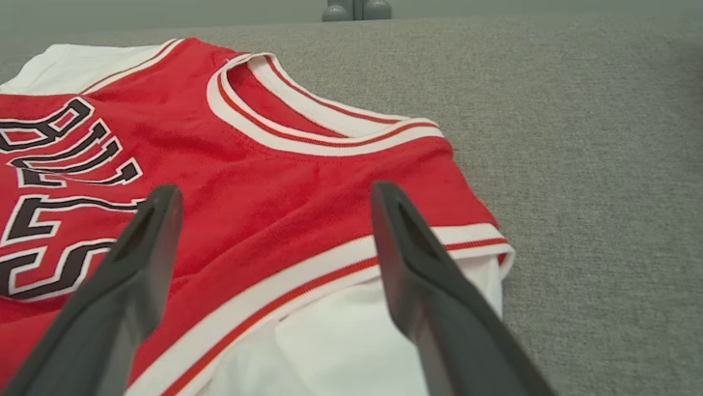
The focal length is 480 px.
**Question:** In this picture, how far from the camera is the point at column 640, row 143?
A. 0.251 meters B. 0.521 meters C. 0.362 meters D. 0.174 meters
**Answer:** A.

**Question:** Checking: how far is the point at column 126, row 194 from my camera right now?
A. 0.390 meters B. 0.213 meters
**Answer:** B.

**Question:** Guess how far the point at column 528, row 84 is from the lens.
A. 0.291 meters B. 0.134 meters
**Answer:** A.

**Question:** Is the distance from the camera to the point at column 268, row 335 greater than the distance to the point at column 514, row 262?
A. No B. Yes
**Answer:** A.

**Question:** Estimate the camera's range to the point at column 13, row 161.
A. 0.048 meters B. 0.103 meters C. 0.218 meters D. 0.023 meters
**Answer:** C.

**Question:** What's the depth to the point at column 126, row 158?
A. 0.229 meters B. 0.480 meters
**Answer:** A.

